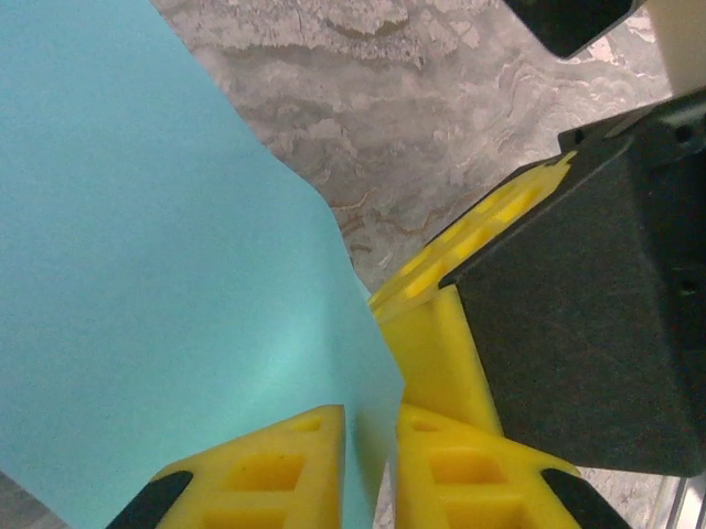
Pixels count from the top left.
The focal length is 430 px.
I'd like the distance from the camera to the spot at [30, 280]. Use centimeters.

9.8 cm

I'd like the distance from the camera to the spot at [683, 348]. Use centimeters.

7.6 cm

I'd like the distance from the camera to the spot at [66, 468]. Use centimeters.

9.7 cm

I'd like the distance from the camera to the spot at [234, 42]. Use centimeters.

13.2 cm

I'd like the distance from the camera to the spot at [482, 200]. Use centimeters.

11.4 cm

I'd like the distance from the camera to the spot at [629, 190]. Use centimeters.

6.8 cm

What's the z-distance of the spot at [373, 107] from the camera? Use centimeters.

15.7 cm

